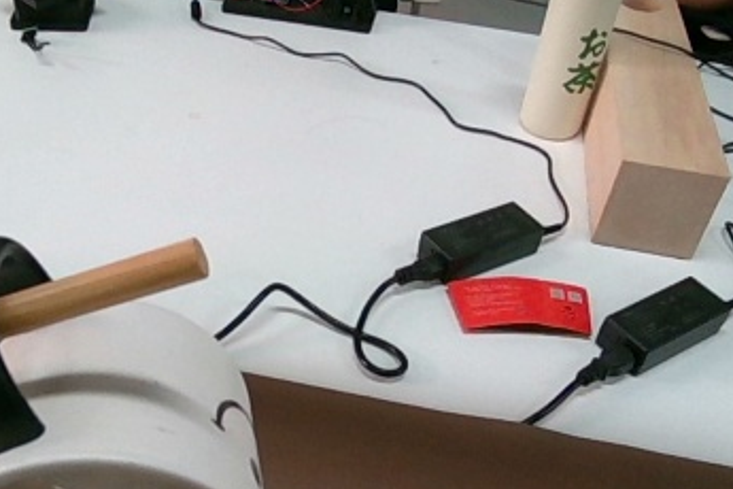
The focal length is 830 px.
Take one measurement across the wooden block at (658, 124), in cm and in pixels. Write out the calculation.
Actual size ≈ 12.4 cm
Edge pixels: (587, 124), (714, 124)
Apparent size = 714 − 587 = 127 px
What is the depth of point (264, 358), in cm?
63.7
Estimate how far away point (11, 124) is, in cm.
85.4
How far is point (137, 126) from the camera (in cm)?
86.7
